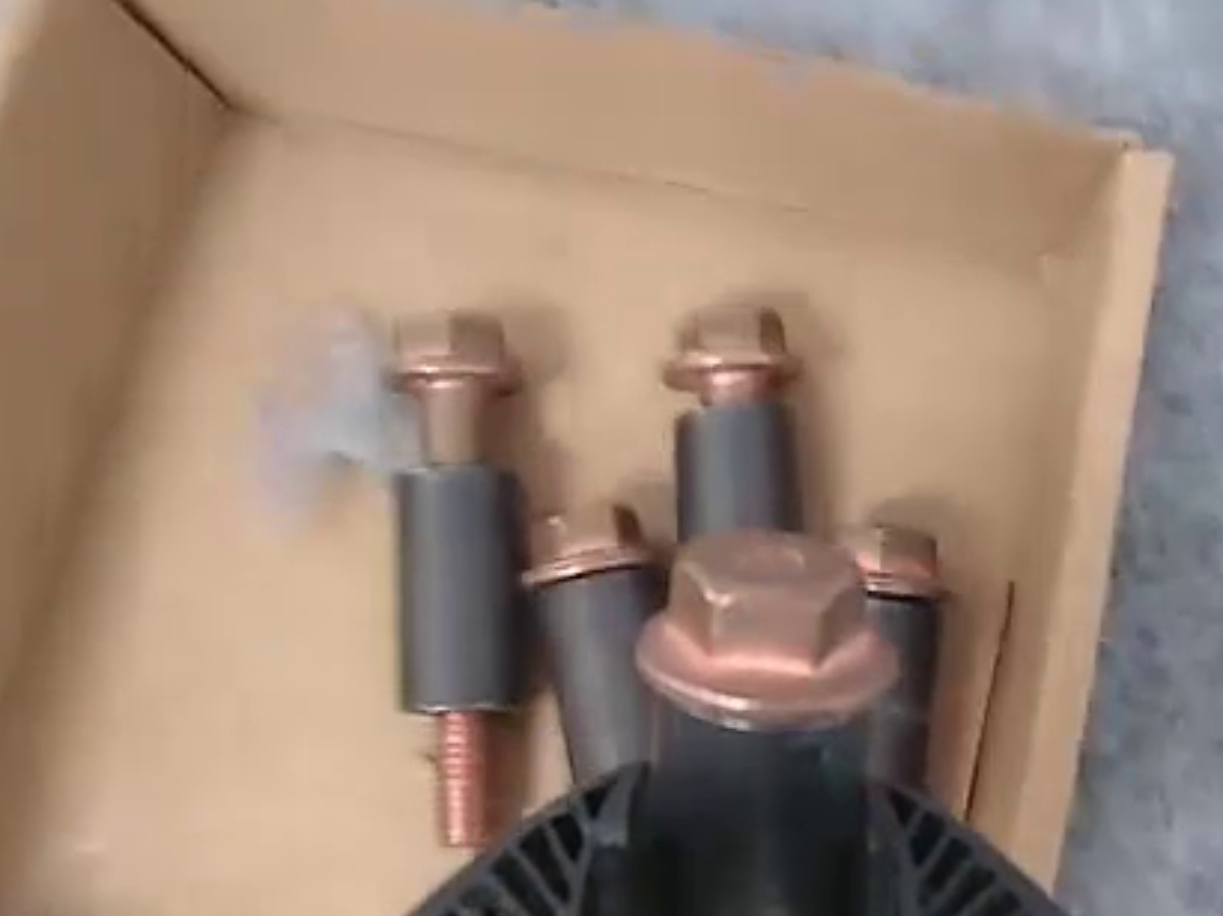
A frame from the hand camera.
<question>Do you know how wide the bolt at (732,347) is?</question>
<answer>roughly 0.8 in</answer>
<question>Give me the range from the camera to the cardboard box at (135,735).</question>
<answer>I'd say 9.1 in.</answer>
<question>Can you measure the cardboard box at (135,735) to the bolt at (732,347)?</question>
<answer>Looks like 4.8 in.</answer>
